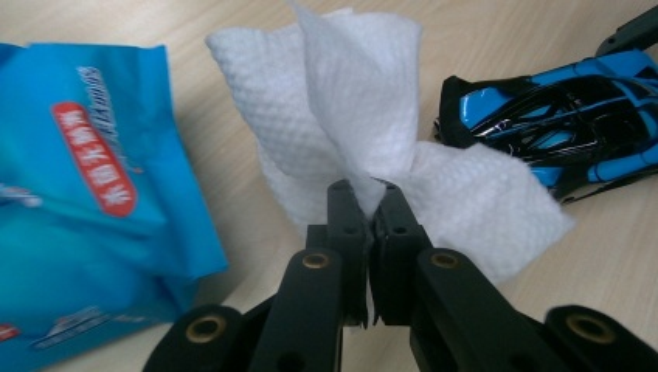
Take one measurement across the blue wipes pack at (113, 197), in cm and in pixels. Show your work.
Physical size: about 11.6 cm
Edge pixels: (113, 45), (113, 338)
Apparent size = 338 - 45 = 293 px
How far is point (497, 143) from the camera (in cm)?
14.8
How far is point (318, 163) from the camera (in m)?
0.092
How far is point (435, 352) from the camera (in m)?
0.061
